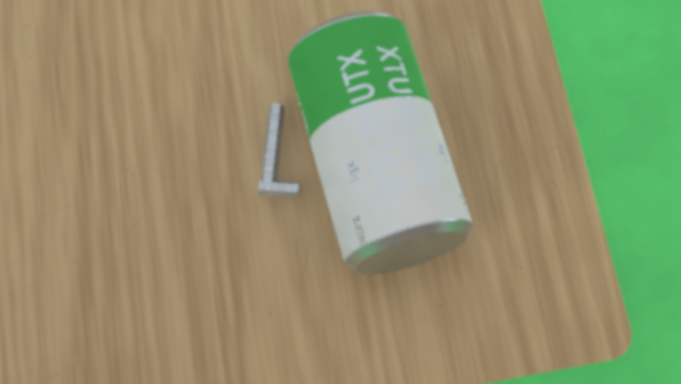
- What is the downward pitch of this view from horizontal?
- around 72 deg
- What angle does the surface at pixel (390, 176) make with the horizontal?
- around 4 deg
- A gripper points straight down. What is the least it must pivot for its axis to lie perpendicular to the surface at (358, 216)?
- around 42 deg
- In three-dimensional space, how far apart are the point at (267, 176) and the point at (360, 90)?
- around 8.0 cm
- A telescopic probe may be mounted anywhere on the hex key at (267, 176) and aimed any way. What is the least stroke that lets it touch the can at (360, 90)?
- around 1.6 cm
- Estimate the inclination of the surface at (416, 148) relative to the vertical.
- around 64 deg
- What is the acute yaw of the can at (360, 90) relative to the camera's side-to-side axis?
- around 74 deg
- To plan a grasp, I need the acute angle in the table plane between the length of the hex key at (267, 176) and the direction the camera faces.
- around 8 deg
